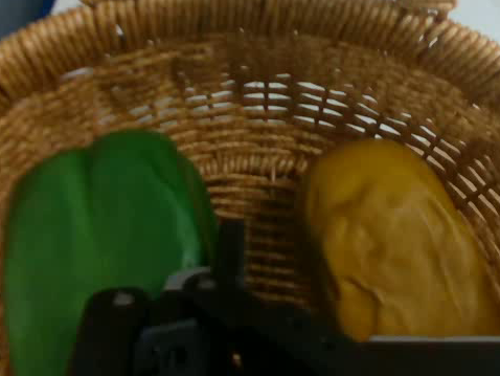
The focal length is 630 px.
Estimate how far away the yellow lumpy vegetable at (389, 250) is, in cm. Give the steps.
Physical size ≈ 4.6 cm
Endpoints: (329, 270), (469, 225)
Apparent size = √((469 − 329)² + (270 − 225)²) = 147 px
Distance from the camera = focal length × physical size / apparent size = 630 × 4.6 / 147 = 19.7 cm
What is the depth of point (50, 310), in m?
0.177
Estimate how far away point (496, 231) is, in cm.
22.8
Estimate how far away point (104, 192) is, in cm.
18.9
